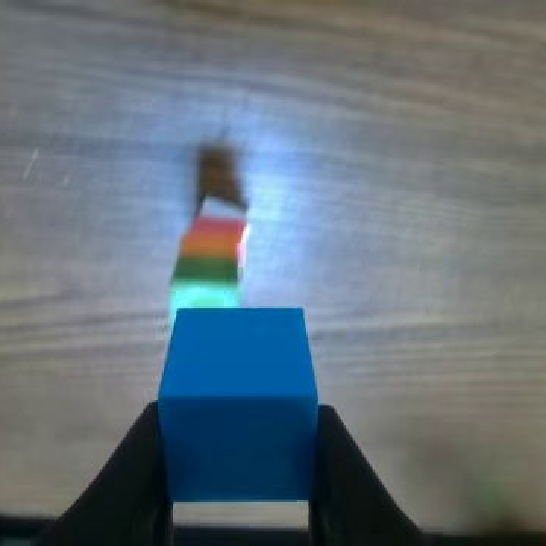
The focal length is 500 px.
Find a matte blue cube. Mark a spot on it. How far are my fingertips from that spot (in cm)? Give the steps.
Where the fingertips would meet: at (248, 431), depth ≈ 9.9 cm
Matte blue cube: at (237, 396), depth ≈ 7.8 cm
Ahead = object depth − fingertip depth = 7.8 − 9.9 = -2.1 cm
Right of the fingertips ≈ -0.2 cm
Down from the fingertips ≈ -1.2 cm
Distance = √(ahead² + right² + down²) = √((-2.1)² + (-0.2)² + (-1.2)²) = 2.4 cm
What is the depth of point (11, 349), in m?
0.312
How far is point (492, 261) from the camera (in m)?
0.293
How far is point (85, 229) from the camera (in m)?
0.279
